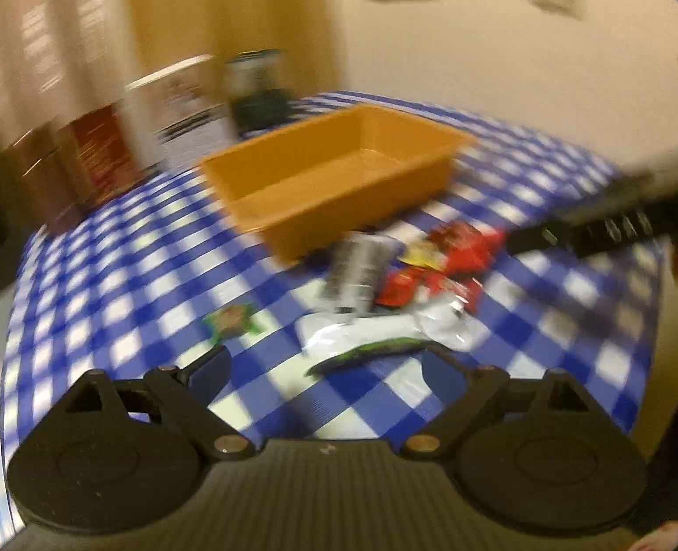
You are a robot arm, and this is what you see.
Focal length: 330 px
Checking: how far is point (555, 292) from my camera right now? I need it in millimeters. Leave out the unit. 230
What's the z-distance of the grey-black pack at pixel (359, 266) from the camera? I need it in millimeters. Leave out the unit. 254
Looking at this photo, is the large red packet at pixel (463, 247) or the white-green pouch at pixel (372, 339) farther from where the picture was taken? large red packet
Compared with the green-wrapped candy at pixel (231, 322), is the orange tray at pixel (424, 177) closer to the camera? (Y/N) N
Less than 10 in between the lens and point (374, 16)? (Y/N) N
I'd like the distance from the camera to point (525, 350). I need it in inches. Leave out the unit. 7.8
